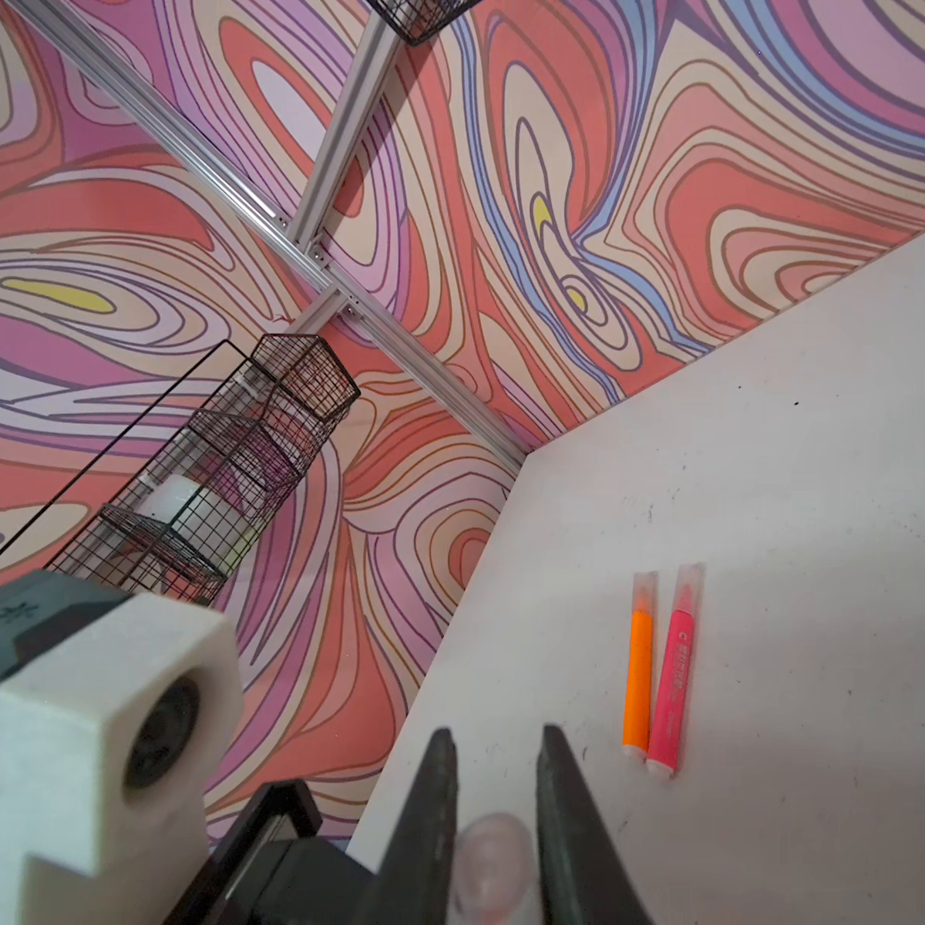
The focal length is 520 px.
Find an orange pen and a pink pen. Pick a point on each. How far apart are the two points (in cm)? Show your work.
Orange pen: pixel (645, 583), depth ≈ 41.4 cm
Pink pen: pixel (691, 573), depth ≈ 38.7 cm
Offset in the image plane ≈ 3.0 cm
Depth offset = 41.4 - 38.7 = 2.7 cm
Total distance = √(offset in the image plane² + depth offset²) = √(3.0² + 2.7²) = 4.0 cm
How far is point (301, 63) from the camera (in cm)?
56.5
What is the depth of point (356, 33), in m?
0.53
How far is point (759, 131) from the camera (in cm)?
45.1
